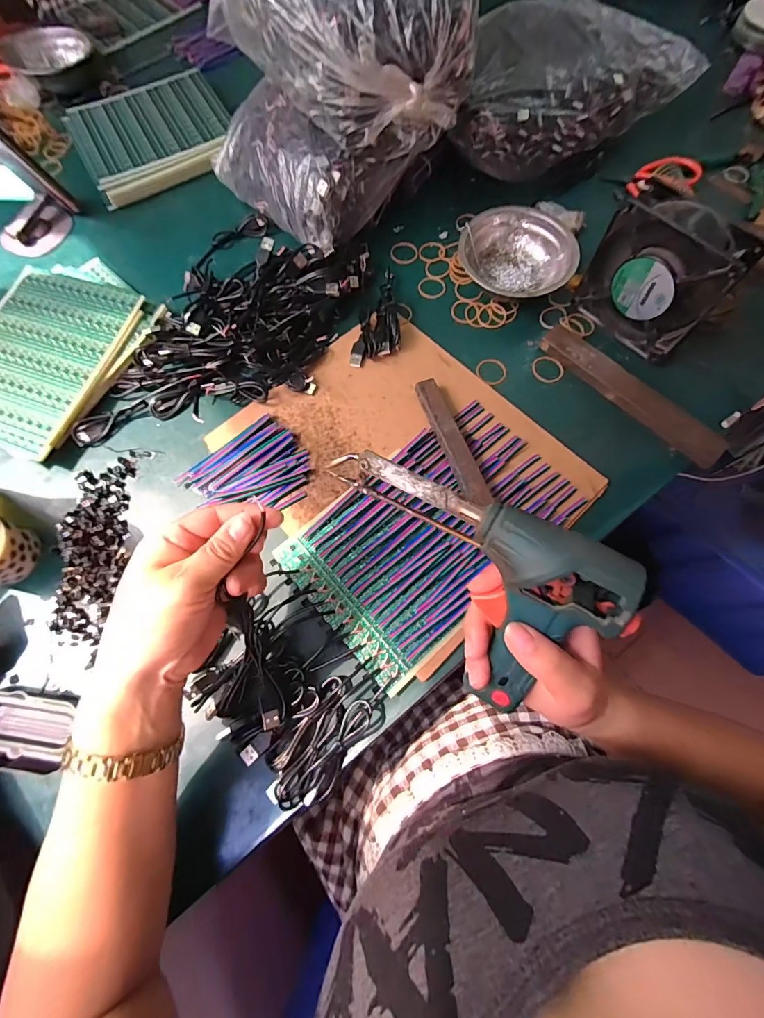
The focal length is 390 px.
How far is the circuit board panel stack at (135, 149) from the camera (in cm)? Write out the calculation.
Edges: (81, 162), (223, 103)
True size: about 21.5 cm
Apparent size = sqrt((223 - 81)^2 + (162 - 103)^2) = 154 px
Distance = focal length * true size / apparent size = 390 * 21.5 / 154 = 54.4 cm
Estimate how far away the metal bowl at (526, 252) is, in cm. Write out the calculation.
Edges: (457, 252), (580, 252)
True size: about 14.6 cm
Apparent size = 580 - 457 = 123 px
Distance = focal length * true size / apparent size = 390 * 14.6 / 123 = 46.3 cm
